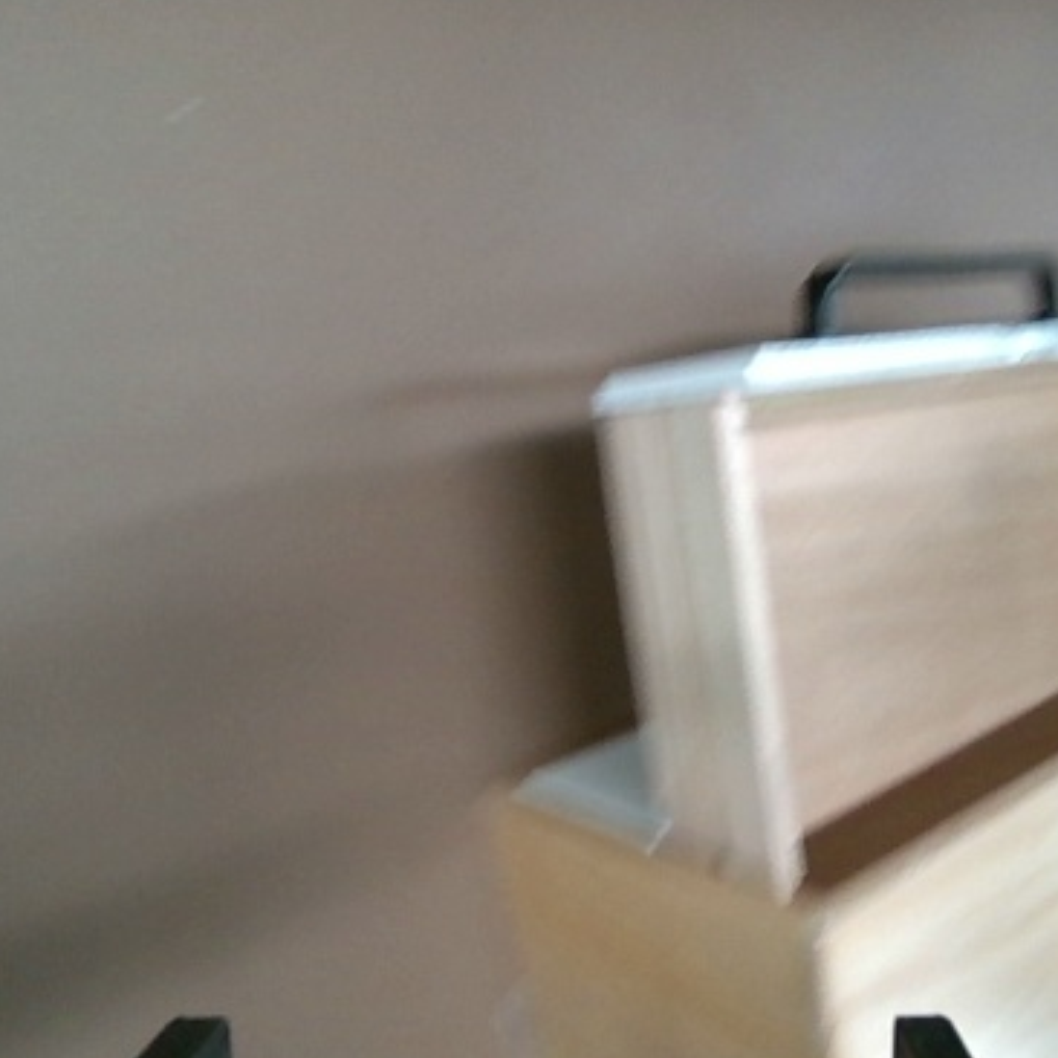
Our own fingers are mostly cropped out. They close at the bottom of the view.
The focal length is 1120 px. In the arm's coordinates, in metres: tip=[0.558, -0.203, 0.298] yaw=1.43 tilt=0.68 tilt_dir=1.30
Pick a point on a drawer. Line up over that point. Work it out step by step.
Drawer: pixel (943, 579)
Spot straight below the gripper: (83, 692)
Offset right in the picture: about 0.383 m
Offset up in the picture: about 0.008 m
Picture right, in the arm's axes = (cos(yaw), sin(yaw)) = (cos(1.43), sin(1.43)) = (0.140, 0.990)
Picture up, in the arm's axes = (-sin(yaw), cos(yaw)) = (-0.990, 0.140)
Move = offset right * picture right + offset up * picture up = 0.383 * (0.140, 0.990) + 0.008 * (-0.990, 0.140) = (0.046, 0.380) m
New position = tip + move = (0.558, -0.203) + (0.046, 0.380) = (0.604, 0.177) m
Length of the move = sqrt(0.046^2 + 0.380^2) = 0.383 m
Lined up before the move (within 0.02 m)? 0.383 >= 0.02, so no
